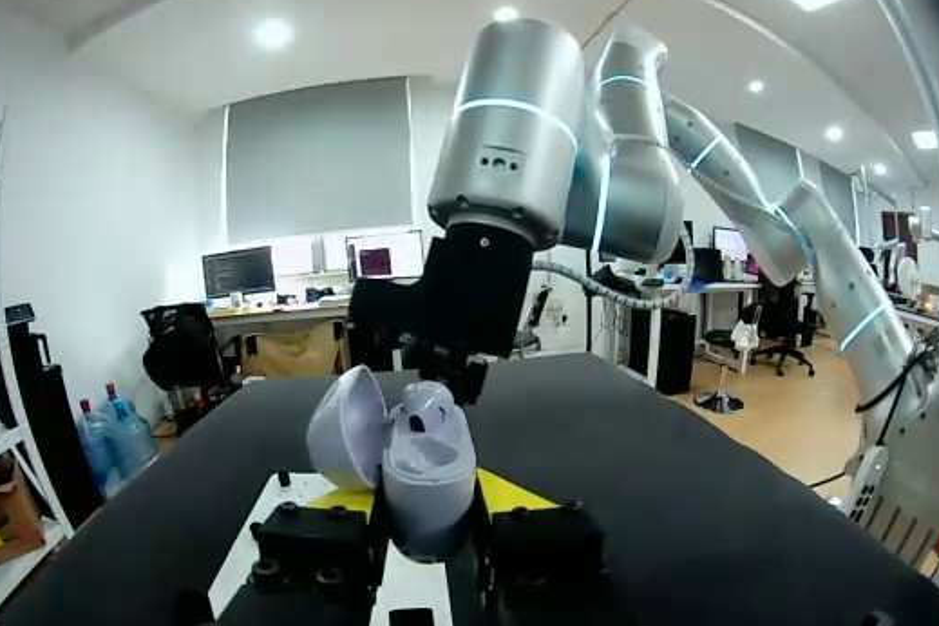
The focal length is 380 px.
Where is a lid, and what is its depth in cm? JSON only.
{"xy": [348, 435], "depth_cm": 9.8}
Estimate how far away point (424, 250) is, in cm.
279.3
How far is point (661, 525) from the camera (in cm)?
22.2
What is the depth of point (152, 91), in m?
1.87
